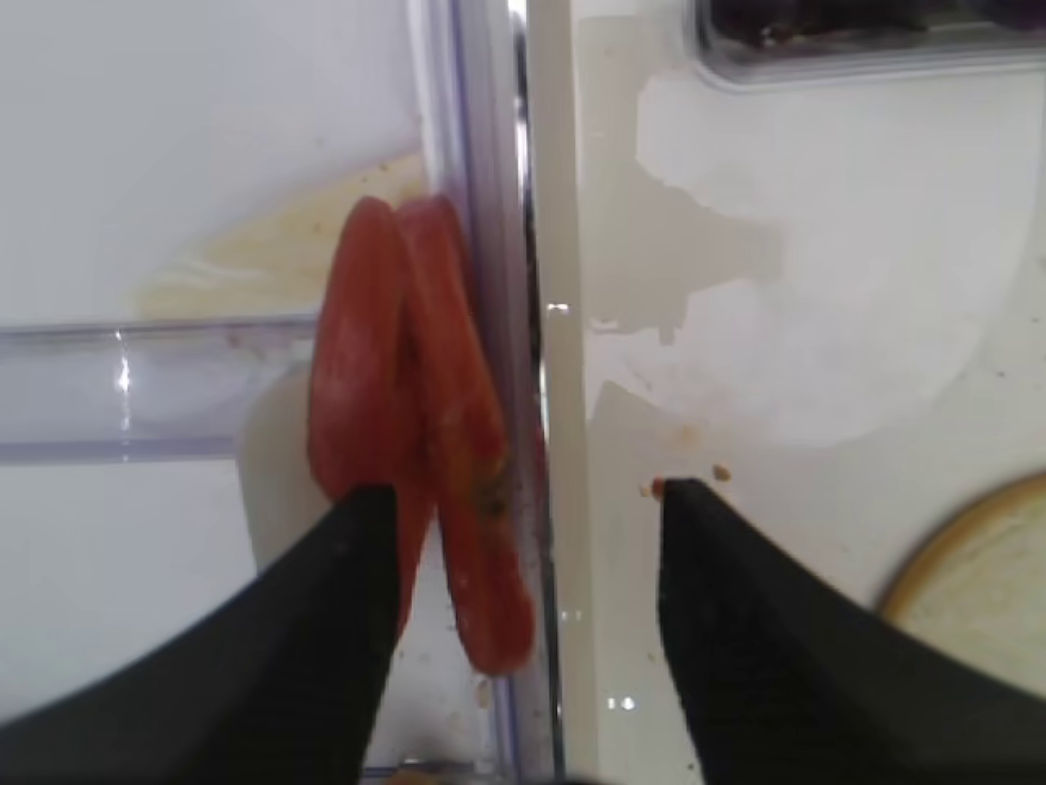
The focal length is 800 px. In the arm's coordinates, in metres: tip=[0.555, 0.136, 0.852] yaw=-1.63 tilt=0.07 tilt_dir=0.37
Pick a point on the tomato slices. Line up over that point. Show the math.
Tomato slices: at (427, 493)
Spot straight below the gripper: (535, 383)
Offset right in the picture ≈ -0.020 m
Offset up in the picture ≈ -0.008 m
Picture right, in the arm's axes = (cos(yaw), sin(yaw)) = (cos(-1.63), sin(-1.63)) = (-0.059, -0.998)
Picture up, in the arm's axes = (-sin(yaw), cos(yaw)) = (0.998, -0.059)
Move = offset right * picture right + offset up * picture up = -0.020 * (-0.059, -0.998) + (-0.008) * (0.998, -0.059) = (-0.007, 0.020) m
Target = tip + move = (0.555, 0.136) + (-0.007, 0.020) = (0.548, 0.156) m
Length of the move = sqrt((-0.007)^2 + 0.020^2) = 0.021 m
Lined up before moving (within 0.02 m)? 0.021 >= 0.02, so no
